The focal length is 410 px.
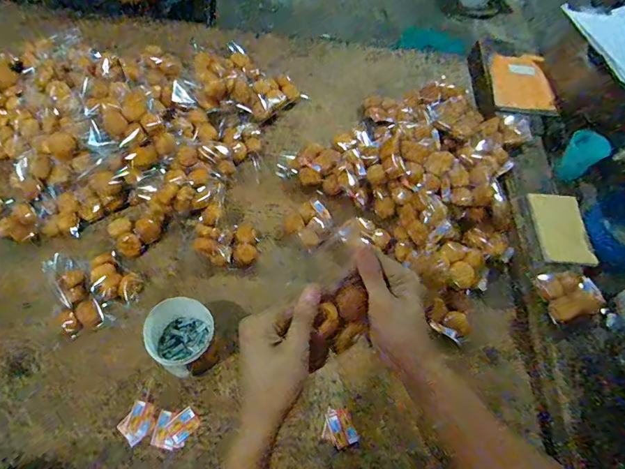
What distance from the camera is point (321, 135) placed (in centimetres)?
106.8

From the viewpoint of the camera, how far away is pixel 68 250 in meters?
0.803

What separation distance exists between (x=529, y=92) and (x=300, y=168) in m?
0.698

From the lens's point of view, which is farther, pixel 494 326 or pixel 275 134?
pixel 275 134

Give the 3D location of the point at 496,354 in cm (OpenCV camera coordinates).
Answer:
(35.4, 23.2, 82.6)

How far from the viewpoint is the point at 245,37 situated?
50.10 inches

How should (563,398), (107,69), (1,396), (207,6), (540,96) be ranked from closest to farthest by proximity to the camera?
(1,396) < (563,398) < (107,69) < (540,96) < (207,6)

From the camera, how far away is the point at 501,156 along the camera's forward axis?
3.350 feet

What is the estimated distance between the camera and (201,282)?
2.693 ft

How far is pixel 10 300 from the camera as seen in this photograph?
755 millimetres

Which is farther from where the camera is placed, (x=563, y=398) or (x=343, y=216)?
(x=343, y=216)

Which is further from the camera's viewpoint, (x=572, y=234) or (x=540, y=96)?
(x=540, y=96)

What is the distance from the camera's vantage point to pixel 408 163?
935 millimetres

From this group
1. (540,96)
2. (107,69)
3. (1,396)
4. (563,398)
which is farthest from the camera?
(540,96)

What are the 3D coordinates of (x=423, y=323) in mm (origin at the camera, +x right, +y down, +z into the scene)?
(221, 178, 841)

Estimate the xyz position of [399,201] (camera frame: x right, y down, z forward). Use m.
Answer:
(0.189, -0.074, 0.923)

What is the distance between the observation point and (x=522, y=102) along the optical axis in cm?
119.4

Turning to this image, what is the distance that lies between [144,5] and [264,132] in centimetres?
62.9

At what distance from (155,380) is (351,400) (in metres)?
0.361

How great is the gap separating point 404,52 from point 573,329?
0.935 meters

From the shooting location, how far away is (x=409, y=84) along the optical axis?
47.81 inches

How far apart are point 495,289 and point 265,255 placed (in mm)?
483

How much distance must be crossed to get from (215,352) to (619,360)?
0.716m
